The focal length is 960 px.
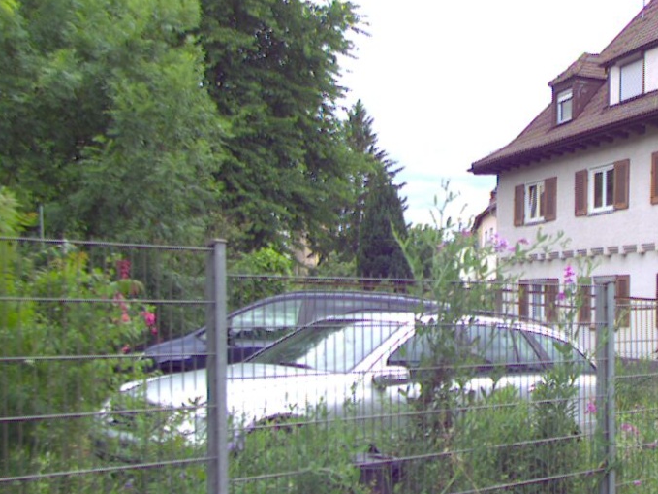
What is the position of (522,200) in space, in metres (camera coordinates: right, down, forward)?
(6.21, -1.43, 30.59)

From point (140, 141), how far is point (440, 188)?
954cm

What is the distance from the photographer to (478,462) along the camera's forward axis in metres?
4.74

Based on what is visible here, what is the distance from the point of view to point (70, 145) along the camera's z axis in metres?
13.5

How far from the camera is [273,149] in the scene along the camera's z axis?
28.9m

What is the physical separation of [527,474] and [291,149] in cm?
2408

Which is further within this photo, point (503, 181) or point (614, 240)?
point (503, 181)

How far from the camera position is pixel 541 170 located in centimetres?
2957

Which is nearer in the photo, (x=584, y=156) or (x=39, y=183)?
(x=39, y=183)

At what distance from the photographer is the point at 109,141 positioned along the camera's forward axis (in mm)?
13143

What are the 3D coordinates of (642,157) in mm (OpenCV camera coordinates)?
(7971, -2189, 24268)

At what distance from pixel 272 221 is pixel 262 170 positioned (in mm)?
1499

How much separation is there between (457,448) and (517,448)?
56 centimetres

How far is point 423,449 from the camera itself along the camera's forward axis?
15.7ft

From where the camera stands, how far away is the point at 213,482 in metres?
5.33

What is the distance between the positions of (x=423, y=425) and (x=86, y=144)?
814cm

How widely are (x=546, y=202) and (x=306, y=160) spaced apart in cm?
770

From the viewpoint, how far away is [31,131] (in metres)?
13.3

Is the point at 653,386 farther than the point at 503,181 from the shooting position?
No

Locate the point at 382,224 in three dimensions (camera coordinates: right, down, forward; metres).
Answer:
(2.24, -0.84, 39.12)

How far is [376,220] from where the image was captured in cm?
3925

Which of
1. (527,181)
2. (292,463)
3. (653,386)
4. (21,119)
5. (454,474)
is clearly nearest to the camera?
(292,463)

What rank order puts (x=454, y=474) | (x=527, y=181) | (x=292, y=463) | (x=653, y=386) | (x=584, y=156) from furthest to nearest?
(x=527, y=181)
(x=584, y=156)
(x=653, y=386)
(x=454, y=474)
(x=292, y=463)
